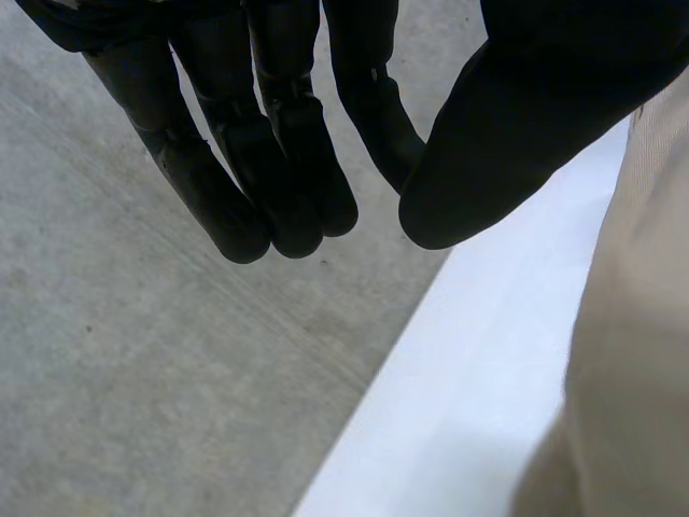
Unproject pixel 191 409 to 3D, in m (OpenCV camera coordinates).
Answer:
(-0.179, 0.172, 0.489)

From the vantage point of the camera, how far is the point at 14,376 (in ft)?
1.41

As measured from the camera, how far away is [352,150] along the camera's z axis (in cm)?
63.0

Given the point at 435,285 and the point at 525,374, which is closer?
the point at 525,374

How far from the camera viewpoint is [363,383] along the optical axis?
58.0 centimetres

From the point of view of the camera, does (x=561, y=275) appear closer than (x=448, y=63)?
Yes

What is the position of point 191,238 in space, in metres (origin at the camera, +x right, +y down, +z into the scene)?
(-0.190, -0.029, 0.518)

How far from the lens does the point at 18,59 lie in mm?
478

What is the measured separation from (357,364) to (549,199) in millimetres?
331

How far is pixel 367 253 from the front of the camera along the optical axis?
61.4 centimetres

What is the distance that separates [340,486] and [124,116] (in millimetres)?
507

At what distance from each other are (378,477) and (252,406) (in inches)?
6.79

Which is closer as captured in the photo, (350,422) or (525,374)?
(525,374)

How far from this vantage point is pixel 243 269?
53.8 cm

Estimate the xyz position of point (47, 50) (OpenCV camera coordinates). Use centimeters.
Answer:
(-34.9, -24.9, 49.1)

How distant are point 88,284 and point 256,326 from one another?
19.5 cm

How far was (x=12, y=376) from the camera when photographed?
1.411 ft

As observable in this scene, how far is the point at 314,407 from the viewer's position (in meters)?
0.55

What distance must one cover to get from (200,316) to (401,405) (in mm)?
262

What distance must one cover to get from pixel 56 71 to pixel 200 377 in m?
0.40

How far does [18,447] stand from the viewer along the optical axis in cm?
42.3
